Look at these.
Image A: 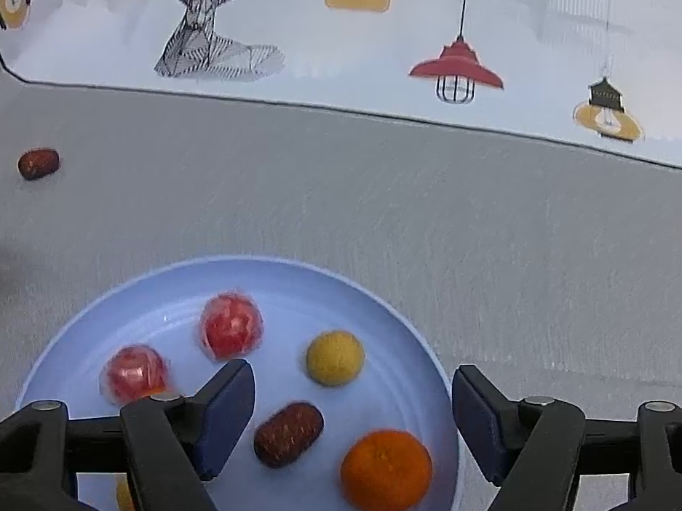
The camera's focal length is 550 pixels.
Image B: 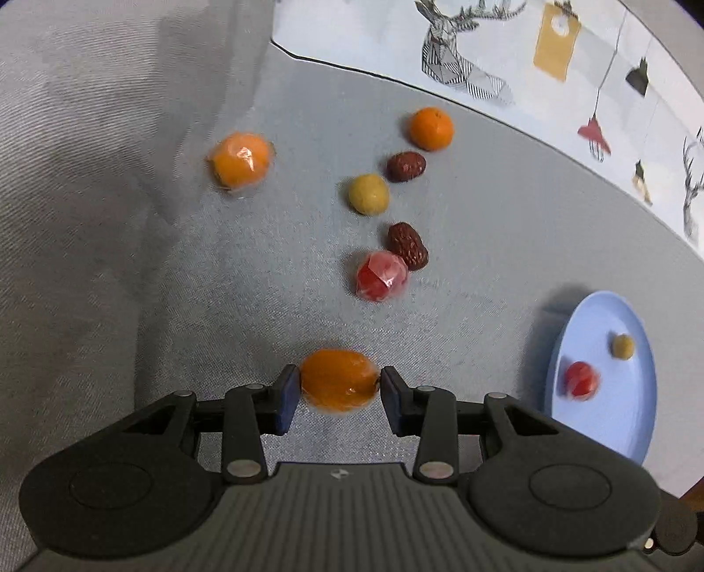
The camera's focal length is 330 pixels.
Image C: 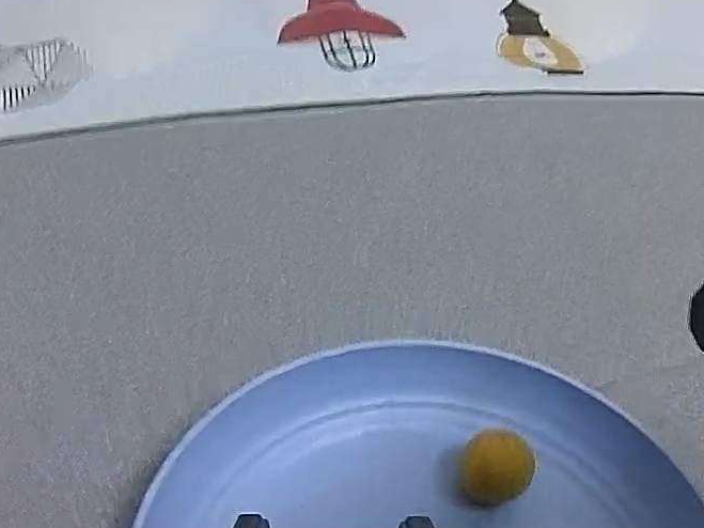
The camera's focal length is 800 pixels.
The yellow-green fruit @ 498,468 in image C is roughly 2.8 centimeters across.
